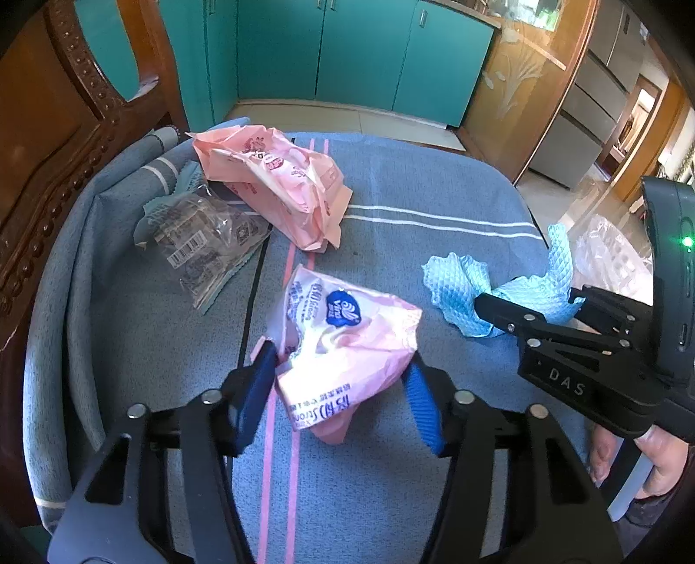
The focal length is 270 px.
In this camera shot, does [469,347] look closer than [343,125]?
Yes

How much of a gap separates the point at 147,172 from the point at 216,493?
187 millimetres

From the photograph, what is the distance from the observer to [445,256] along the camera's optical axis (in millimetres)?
194

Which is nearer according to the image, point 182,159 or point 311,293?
point 311,293

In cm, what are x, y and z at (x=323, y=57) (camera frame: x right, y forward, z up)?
(-6.1, 95.5, 107.7)

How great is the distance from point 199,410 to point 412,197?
0.719ft

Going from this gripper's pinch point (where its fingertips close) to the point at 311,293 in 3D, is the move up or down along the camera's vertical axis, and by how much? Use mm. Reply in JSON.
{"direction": "up", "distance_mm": 29}

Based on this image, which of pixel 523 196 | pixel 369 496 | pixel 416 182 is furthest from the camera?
pixel 523 196

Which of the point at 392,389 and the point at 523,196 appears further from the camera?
the point at 523,196

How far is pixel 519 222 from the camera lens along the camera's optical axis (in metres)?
0.219

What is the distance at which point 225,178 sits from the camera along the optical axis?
157mm

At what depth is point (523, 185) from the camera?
3.670 ft

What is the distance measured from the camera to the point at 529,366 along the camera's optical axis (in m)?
0.102

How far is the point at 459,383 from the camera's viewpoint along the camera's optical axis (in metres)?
0.144

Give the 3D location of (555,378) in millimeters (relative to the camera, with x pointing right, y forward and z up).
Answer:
(99, 84, -45)

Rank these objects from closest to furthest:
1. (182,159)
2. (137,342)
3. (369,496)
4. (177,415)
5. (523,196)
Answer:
(177,415), (369,496), (137,342), (182,159), (523,196)

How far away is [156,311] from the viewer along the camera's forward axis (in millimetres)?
146

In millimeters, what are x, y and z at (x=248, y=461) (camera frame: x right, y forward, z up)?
(-46, 111, -95)

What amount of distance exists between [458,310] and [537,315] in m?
0.052

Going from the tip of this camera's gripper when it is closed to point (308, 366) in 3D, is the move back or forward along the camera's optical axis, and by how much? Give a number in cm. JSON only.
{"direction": "back", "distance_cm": 3.5}

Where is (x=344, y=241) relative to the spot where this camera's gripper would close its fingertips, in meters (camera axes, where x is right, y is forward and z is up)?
(0.006, 0.061, 0.063)

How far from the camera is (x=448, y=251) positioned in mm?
197

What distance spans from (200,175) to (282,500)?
20.7 cm

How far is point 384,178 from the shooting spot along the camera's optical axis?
22.7 centimetres

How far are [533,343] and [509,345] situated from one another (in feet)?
0.201

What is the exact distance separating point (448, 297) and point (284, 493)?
0.149 m

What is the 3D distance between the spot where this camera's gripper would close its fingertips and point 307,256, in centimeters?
7.5
